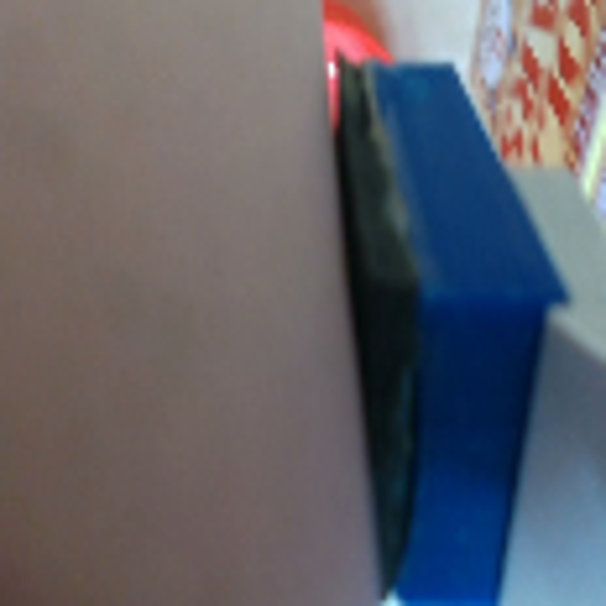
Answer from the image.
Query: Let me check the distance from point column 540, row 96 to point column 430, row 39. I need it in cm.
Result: 7.6 cm
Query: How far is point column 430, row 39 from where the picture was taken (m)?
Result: 0.299 m
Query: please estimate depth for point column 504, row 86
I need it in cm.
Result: 26.7 cm
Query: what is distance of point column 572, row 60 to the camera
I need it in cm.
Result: 21.6 cm
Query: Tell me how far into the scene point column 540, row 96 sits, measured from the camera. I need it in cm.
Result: 23.7 cm
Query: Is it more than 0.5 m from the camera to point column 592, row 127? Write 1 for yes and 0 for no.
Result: 0
